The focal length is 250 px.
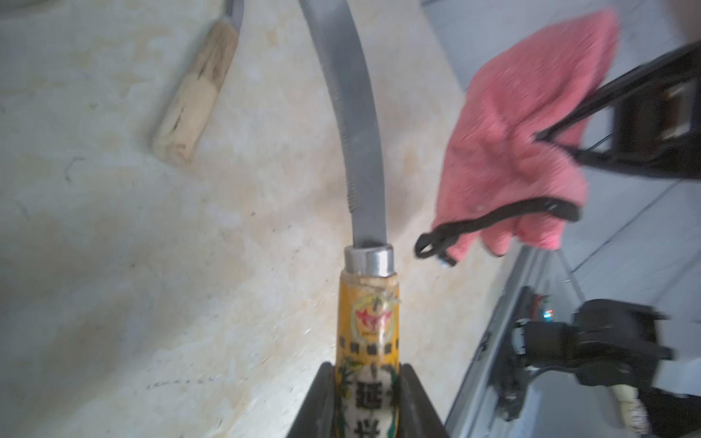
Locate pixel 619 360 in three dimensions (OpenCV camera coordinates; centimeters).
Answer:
(31.8, 14.6, 29.6)

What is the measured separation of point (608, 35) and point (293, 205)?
0.224 metres

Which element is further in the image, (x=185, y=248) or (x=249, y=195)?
(x=249, y=195)

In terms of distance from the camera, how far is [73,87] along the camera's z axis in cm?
15.4

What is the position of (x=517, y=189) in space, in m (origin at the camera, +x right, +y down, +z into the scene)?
(0.100, -0.025, 0.155)

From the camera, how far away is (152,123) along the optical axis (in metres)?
0.174

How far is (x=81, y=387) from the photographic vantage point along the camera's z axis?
12.9cm

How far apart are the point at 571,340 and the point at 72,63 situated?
1.837ft

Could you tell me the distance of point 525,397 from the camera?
1.156ft

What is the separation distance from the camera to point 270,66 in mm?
242

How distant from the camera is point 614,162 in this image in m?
0.142

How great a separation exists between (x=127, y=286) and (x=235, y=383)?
8.9 centimetres

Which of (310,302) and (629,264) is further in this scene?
(629,264)

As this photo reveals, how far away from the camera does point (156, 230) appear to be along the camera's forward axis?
0.161 meters

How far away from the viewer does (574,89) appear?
135mm

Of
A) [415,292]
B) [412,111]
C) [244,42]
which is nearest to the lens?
[244,42]

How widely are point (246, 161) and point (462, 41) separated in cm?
51.3

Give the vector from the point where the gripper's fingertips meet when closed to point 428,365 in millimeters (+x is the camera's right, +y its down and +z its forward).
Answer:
(78, 90, 181)

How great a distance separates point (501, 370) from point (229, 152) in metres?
0.419

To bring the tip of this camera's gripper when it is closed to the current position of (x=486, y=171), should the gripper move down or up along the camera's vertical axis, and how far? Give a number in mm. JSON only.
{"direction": "up", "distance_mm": 90}

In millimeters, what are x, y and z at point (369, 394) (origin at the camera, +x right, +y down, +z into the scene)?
(3, 40, 64)

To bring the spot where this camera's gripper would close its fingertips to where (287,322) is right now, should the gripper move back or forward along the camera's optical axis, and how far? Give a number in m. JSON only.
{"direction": "forward", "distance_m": 0.102}

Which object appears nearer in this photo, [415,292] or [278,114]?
[278,114]

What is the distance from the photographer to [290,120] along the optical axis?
0.241 meters

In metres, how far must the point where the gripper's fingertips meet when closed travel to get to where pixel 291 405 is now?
0.127

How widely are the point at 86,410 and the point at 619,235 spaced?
31.04 inches

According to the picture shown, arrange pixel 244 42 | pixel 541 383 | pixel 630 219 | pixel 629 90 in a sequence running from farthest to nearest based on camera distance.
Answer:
pixel 630 219, pixel 541 383, pixel 244 42, pixel 629 90
